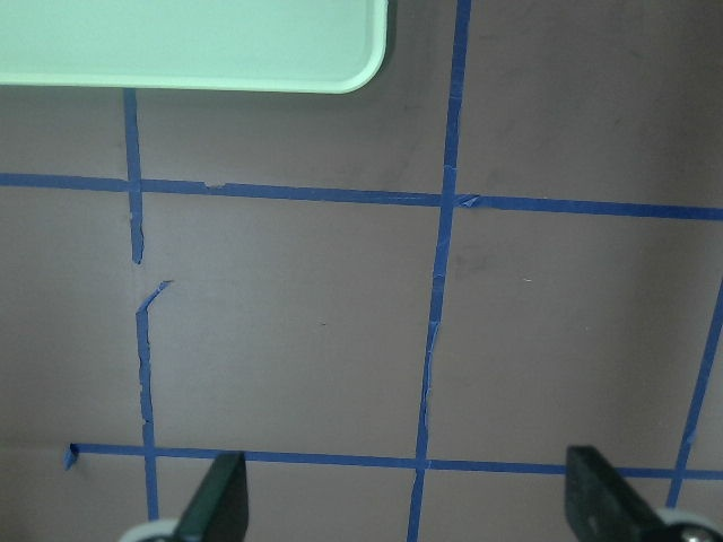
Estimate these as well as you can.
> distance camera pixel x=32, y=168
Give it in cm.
40.6cm
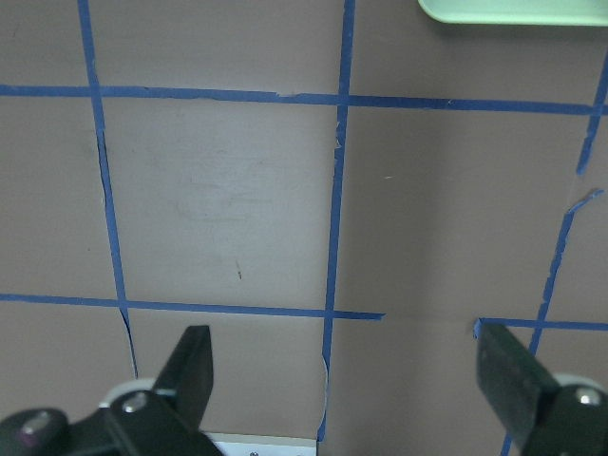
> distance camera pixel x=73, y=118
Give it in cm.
43.6cm
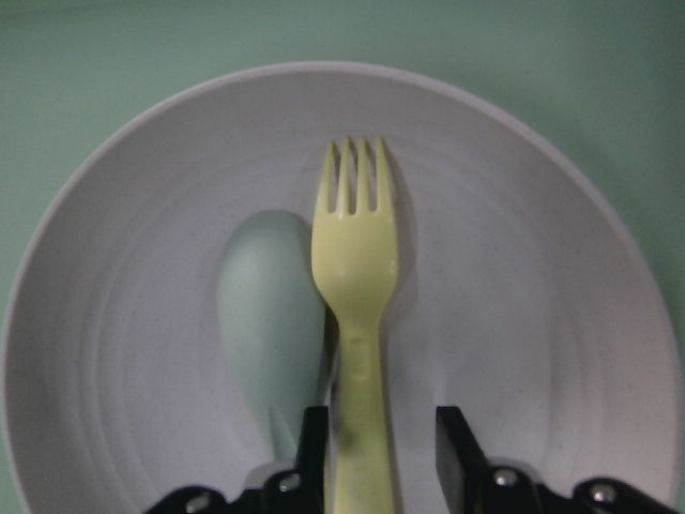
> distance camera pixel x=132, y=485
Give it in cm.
17.3cm
